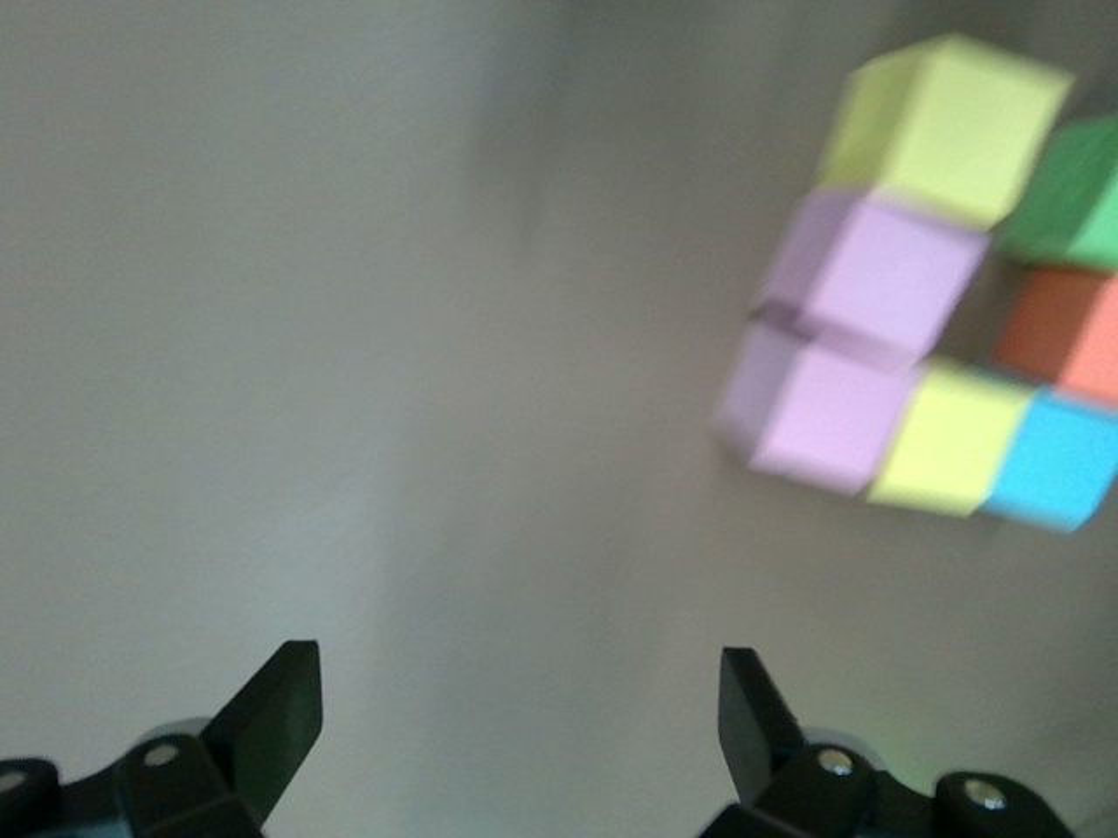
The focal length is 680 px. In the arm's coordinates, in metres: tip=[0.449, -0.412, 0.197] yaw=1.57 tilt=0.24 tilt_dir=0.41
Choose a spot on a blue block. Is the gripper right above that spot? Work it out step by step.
Blue block: pixel (1061, 458)
Spot straight below the gripper: (506, 426)
Gap right in the picture ≈ 0.277 m
Gap up in the picture ≈ -0.013 m
Picture right, in the arm's axes = (cos(yaw), sin(yaw)) = (cos(1.57), sin(1.57)) = (0.001, 1.000)
Picture up, in the arm's axes = (-sin(yaw), cos(yaw)) = (-1.000, 0.001)
Move = gap right × picture right + gap up × picture up = 0.277 × (0.001, 1.000) + (-0.013) × (-1.000, 0.001) = (0.013, 0.277) m
Target = tip + move = (0.449, -0.412) + (0.013, 0.277) = (0.462, -0.135) m
Distance to move = √(0.013² + 0.277²) = 0.277 m
Lined up (within 0.02 m)? 0.277 ≥ 0.02, so no
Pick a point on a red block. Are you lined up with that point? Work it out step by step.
Red block: pixel (1057, 339)
Spot straight below the gripper: (506, 426)
Gap right in the picture ≈ 0.273 m
Gap up in the picture ≈ 0.045 m
Picture right, in the arm's axes = (cos(yaw), sin(yaw)) = (cos(1.57), sin(1.57)) = (0.001, 1.000)
Picture up, in the arm's axes = (-sin(yaw), cos(yaw)) = (-1.000, 0.001)
Move = gap right × picture right + gap up × picture up = 0.273 × (0.001, 1.000) + 0.045 × (-1.000, 0.001) = (-0.045, 0.273) m
Target = tip + move = (0.449, -0.412) + (-0.045, 0.273) = (0.404, -0.139) m
Distance to move = √((-0.045)² + 0.273²) = 0.277 m
Lined up (within 0.02 m)? 0.277 ≥ 0.02, so no
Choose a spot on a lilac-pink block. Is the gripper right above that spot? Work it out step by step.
Lilac-pink block: pixel (809, 414)
Spot straight below the gripper: (506, 426)
Gap right in the picture ≈ 0.139 m
Gap up in the picture ≈ 0.018 m
Picture right, in the arm's axes = (cos(yaw), sin(yaw)) = (cos(1.57), sin(1.57)) = (0.001, 1.000)
Picture up, in the arm's axes = (-sin(yaw), cos(yaw)) = (-1.000, 0.001)
Move = gap right × picture right + gap up × picture up = 0.139 × (0.001, 1.000) + 0.018 × (-1.000, 0.001) = (-0.018, 0.139) m
Target = tip + move = (0.449, -0.412) + (-0.018, 0.139) = (0.431, -0.273) m
Distance to move = √((-0.018)² + 0.139²) = 0.140 m
Lined up (within 0.02 m)? 0.140 ≥ 0.02, so no
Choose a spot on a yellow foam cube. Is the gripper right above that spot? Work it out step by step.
Yellow foam cube: pixel (945, 117)
Spot straight below the gripper: (506, 426)
Gap right in the picture ≈ 0.184 m
Gap up in the picture ≈ 0.144 m
Picture right, in the arm's axes = (cos(yaw), sin(yaw)) = (cos(1.57), sin(1.57)) = (0.001, 1.000)
Picture up, in the arm's axes = (-sin(yaw), cos(yaw)) = (-1.000, 0.001)
Move = gap right × picture right + gap up × picture up = 0.184 × (0.001, 1.000) + 0.144 × (-1.000, 0.001) = (-0.144, 0.184) m
Target = tip + move = (0.449, -0.412) + (-0.144, 0.184) = (0.305, -0.228) m
Distance to move = √((-0.144)² + 0.184²) = 0.234 m
Lined up (within 0.02 m)? 0.234 ≥ 0.02, so no
